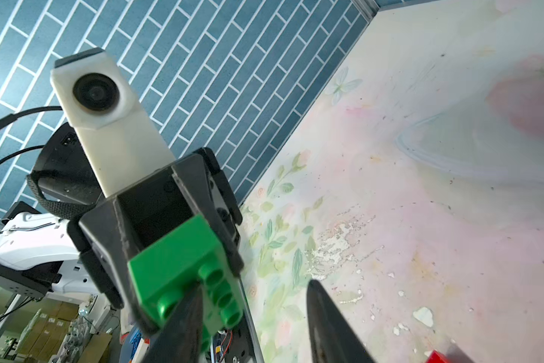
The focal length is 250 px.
Operator: What is the lateral distance, with direction, from the gripper tips to the green lego brick at (185, 258)? Measure in cm.
Robot: left by 2.2
Operator: If I want the jaws centered on the green lego brick at (185, 258) vertically in the wrist view, how far up or down do I go? Measure in cm.
Robot: up by 1.7
